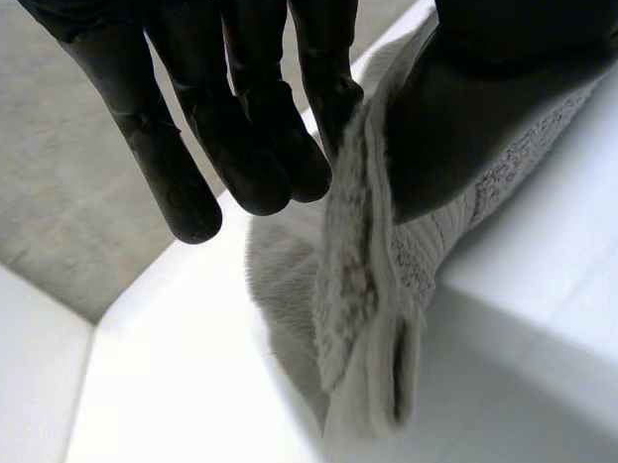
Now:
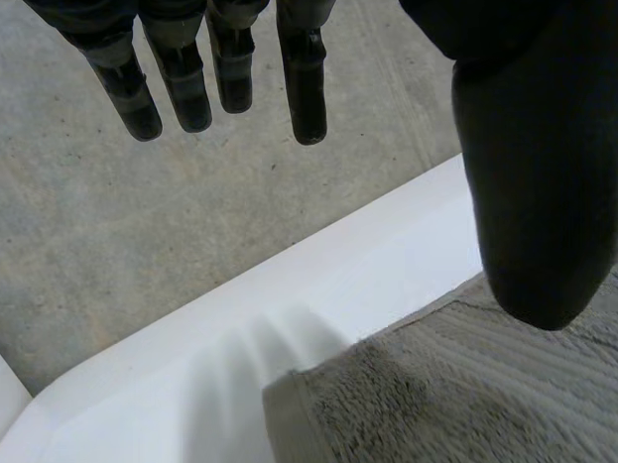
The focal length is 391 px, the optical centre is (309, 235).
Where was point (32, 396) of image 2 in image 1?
[94, 326]
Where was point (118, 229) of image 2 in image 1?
[108, 194]
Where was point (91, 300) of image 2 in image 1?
[109, 252]
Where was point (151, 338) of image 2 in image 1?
[163, 264]
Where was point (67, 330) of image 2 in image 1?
[100, 277]
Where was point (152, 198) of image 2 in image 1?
[125, 163]
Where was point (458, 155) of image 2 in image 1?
[363, 54]
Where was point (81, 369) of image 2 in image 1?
[121, 299]
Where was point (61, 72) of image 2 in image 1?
[13, 81]
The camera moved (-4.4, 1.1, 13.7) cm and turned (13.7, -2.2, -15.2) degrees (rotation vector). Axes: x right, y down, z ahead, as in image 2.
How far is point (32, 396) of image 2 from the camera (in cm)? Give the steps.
Match in image 1: (94, 326)
Lens distortion: small
Corrected for the turn = (94, 326) rotated by (-13.7, 2.2, 15.2) degrees = (69, 365)
Shift in x = 69 - 32 = 37 px
Pixels from centre = 69 - 309 = -240 px
Depth = (focal length * move right - pixels from centre * move ahead) / shift = (391 * (-4.4) - (-240) * 13.7) / 37 = (-1720.4 - (-3288)) / 37 = 1567.6 / 37 = 42.4 cm
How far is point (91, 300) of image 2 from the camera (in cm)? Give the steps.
Match in image 1: (109, 252)
Lens distortion: small
Corrected for the turn = (109, 252) rotated by (-13.7, 2.2, 15.2) degrees = (113, 294)
Shift in x = 113 - 91 = 22 px
Pixels from centre = 113 - 309 = -196 px
Depth = (focal length * move right - pixels from centre * move ahead) / shift = (391 * (-4.4) - (-196) * 13.7) / 22 = (-1720.4 - (-2685.2)) / 22 = 964.8 / 22 = 43.9 cm
